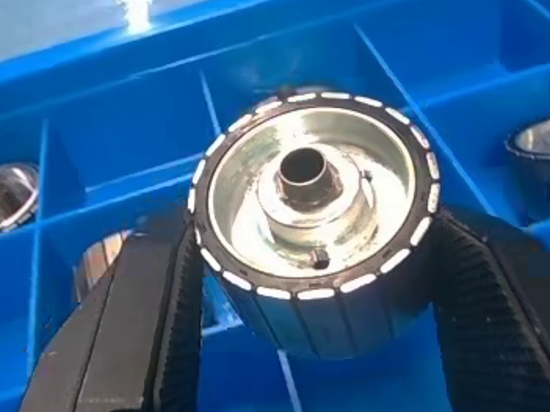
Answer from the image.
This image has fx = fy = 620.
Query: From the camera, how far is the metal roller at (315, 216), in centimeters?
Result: 8.7 cm
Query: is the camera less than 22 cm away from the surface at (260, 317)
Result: Yes
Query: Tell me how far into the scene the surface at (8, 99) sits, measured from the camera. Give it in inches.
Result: 6.9 in
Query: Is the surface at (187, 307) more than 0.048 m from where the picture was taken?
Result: Yes
